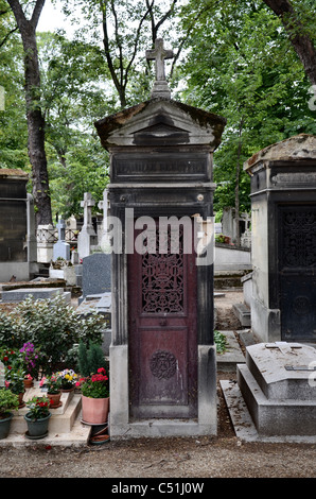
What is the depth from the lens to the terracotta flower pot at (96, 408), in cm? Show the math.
Edge pixels: (95, 398), (95, 425)
Actual size across the view ≈ 28.6 cm
Apparent size = 425 − 398 = 27 px
Focal length ≈ 400 px
Depth = focal length × actual size ÷ apparent size = 400 × 28.6 ÷ 27 = 423.7 cm
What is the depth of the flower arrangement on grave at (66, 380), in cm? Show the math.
Edge pixels: (64, 369), (72, 390)
Actual size across the view ≈ 24.9 cm
Apparent size = √((72 − 64)² + (390 − 369)²) = 22 px
Depth = focal length × actual size ÷ apparent size = 400 × 24.9 ÷ 22 = 452.7 cm
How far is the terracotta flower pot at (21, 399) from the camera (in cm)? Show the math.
Edge pixels: (20, 392), (21, 408)
Actual size across the view ≈ 16.6 cm
Apparent size = √((21 − 20)² + (408 − 392)²) = 16 px
Depth = focal length × actual size ÷ apparent size = 400 × 16.6 ÷ 16 = 415.0 cm
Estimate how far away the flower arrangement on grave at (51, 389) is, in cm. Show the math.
Edge pixels: (52, 374), (52, 408)
Actual size across the view ≈ 37.2 cm
Apparent size = 408 − 374 = 34 px
Depth = focal length × actual size ÷ apparent size = 400 × 37.2 ÷ 34 = 437.6 cm
